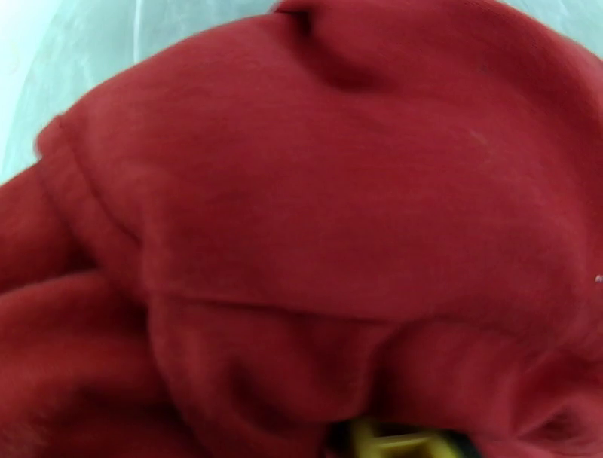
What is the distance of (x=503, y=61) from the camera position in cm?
5.8

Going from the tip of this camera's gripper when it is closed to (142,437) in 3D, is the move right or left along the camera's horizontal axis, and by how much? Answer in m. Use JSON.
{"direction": "left", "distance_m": 0.039}

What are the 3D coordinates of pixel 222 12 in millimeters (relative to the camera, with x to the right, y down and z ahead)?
(-39, -97, 110)

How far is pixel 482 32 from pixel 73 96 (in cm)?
23.2

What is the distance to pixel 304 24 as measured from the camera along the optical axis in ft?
0.23

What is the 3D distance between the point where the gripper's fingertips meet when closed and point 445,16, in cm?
11.1

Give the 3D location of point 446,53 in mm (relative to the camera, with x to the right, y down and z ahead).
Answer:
(32, -42, 60)

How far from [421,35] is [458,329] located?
0.212ft

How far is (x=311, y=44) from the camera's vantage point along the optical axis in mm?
66

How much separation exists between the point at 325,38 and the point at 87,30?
0.752 ft

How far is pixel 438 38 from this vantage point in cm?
6.0

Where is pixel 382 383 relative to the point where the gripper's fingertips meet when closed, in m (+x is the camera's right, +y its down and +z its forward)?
(0.010, -0.023, -0.041)

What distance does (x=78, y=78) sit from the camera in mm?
153

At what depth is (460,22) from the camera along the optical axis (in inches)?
2.30

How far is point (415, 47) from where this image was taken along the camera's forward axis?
0.06m

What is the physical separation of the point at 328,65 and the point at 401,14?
24 mm

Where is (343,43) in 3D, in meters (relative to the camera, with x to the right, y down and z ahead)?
(0.008, -0.044, 0.064)

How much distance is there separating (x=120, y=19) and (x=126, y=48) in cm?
3.9

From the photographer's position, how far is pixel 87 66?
14.9 centimetres

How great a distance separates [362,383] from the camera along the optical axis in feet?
0.15

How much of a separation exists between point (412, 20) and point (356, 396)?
0.08 m
